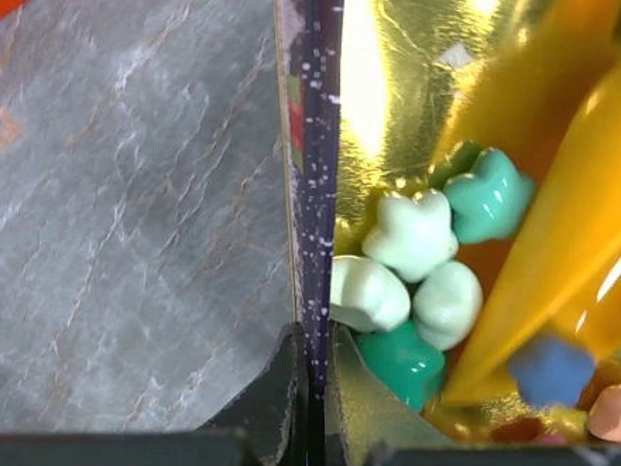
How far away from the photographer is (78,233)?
22.3 cm

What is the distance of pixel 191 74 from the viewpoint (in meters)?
0.211

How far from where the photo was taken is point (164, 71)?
212mm

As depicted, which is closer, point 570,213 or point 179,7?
point 570,213

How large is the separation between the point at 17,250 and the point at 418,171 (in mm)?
162

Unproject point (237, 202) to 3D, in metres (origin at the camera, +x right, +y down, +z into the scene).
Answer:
(-0.028, -0.011, 0.214)

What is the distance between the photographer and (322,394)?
0.319 ft

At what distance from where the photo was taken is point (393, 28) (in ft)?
0.593

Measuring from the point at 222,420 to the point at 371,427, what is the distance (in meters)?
0.024

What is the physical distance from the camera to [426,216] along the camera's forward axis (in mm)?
178

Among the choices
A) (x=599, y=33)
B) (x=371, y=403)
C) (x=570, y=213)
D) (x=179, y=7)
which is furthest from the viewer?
(x=179, y=7)

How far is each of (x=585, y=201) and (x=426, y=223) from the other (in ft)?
0.153

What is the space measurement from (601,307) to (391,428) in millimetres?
137

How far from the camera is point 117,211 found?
0.220 meters

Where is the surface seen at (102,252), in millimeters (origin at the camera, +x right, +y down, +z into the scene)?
(-83, 8, 222)

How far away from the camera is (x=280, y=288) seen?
0.707ft

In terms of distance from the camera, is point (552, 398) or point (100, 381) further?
point (100, 381)

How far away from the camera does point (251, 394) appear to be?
0.309 feet

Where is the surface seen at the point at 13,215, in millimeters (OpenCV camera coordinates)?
(-119, -7, 225)

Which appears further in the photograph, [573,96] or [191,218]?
[191,218]

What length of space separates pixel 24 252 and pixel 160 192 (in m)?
0.063

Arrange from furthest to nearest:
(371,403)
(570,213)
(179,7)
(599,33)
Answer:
(179,7)
(599,33)
(570,213)
(371,403)

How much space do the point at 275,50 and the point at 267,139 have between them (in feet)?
0.105
